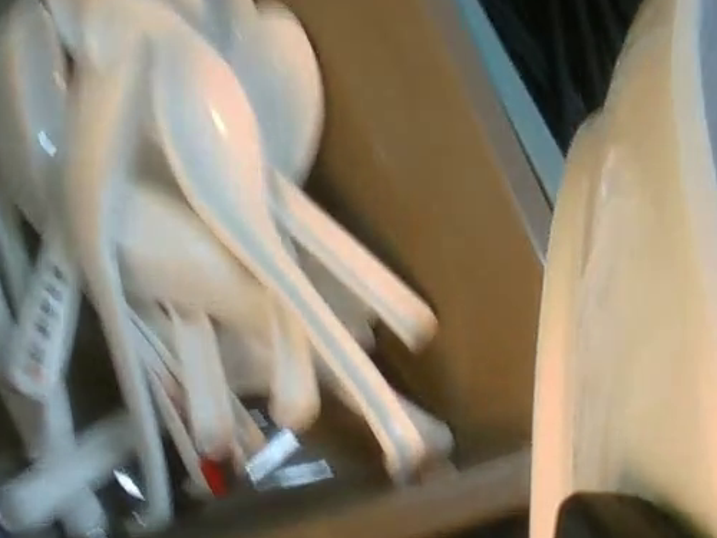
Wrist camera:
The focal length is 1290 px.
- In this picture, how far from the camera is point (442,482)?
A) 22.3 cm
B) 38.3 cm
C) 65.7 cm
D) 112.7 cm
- B
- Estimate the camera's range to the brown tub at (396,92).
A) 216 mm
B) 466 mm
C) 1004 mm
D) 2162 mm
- B
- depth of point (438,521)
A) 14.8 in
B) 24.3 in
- A
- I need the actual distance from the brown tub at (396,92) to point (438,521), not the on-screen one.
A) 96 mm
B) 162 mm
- B
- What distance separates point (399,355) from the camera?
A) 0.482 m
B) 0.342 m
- A
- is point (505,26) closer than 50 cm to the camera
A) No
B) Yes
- A
